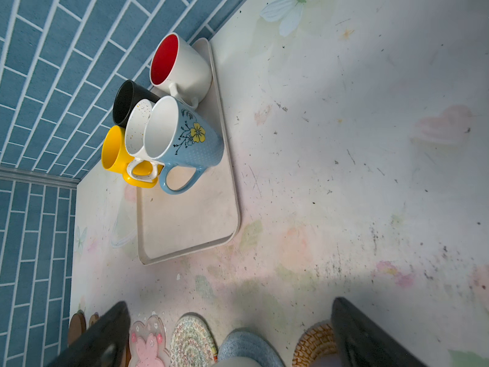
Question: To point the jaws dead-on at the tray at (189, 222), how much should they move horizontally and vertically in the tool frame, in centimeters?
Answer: left 6.5 centimeters, down 12.4 centimeters

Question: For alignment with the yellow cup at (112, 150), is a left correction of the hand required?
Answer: yep

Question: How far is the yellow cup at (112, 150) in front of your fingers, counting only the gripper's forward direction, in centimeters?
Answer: approximately 34.0 centimeters

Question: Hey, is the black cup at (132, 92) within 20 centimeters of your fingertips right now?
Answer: nope

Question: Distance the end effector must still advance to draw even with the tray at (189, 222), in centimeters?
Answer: approximately 24.6 centimeters

